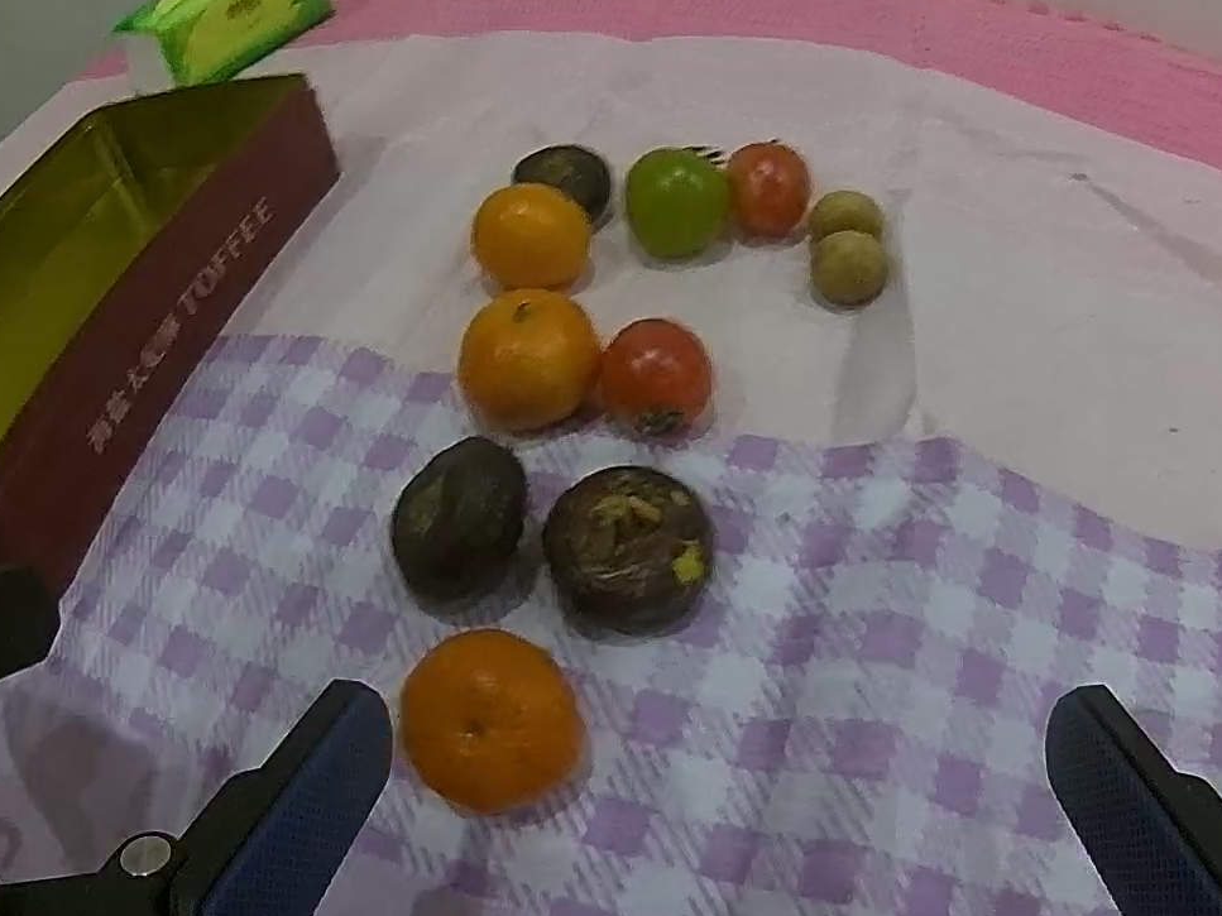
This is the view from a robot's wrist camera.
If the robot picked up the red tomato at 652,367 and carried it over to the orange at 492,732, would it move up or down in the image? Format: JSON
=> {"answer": "down"}
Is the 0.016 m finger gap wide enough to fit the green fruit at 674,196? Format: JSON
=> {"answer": false}
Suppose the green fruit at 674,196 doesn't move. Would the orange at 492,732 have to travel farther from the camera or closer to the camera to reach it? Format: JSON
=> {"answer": "farther"}
